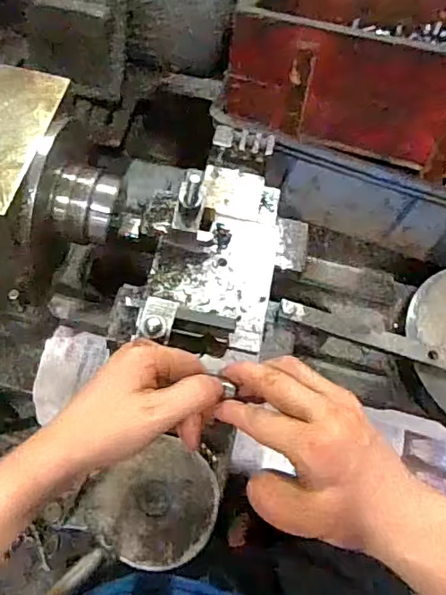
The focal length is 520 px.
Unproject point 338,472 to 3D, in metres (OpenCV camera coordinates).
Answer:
(0.059, 0.093, 0.297)

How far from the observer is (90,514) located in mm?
424

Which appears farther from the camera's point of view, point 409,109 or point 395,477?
point 409,109

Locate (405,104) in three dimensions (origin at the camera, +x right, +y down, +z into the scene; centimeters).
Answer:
(20.1, -21.9, 61.2)

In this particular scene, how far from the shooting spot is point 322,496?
300 mm

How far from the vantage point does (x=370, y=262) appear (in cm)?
80.2

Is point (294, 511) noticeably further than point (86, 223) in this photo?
No

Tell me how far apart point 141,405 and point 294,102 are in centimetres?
47.0

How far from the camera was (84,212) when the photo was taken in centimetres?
45.4

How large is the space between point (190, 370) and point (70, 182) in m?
0.22

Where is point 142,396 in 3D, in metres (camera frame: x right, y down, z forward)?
(-0.050, 0.059, 0.310)

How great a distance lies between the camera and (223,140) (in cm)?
60.1

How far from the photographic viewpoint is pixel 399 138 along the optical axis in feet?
2.11

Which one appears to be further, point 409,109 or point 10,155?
point 409,109

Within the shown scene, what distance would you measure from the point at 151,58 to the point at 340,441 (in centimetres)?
54.6

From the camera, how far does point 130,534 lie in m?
0.42

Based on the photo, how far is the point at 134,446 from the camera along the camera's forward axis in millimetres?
305

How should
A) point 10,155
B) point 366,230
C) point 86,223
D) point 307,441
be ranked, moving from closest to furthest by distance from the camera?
point 307,441, point 10,155, point 86,223, point 366,230

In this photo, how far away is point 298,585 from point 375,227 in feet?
1.67

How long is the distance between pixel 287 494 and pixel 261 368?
0.244 feet

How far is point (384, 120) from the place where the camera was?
634 millimetres

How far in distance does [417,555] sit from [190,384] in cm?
15.3

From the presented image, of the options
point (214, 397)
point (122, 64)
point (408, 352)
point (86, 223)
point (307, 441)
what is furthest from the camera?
point (122, 64)
